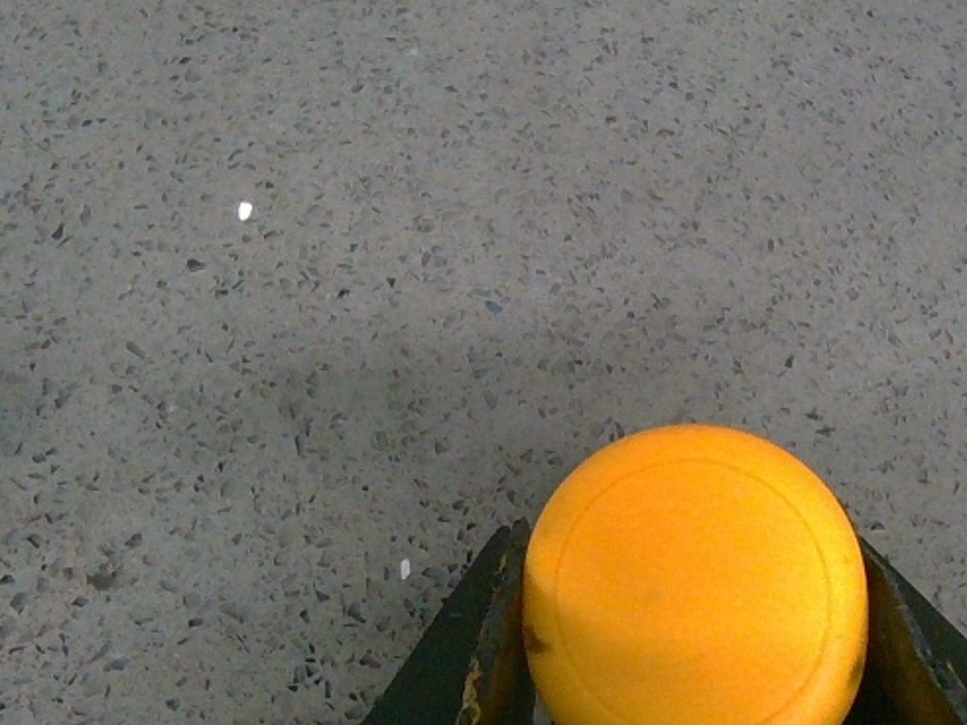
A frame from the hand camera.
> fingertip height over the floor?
5.7cm
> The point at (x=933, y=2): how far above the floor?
0.0cm
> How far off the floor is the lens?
15.4cm
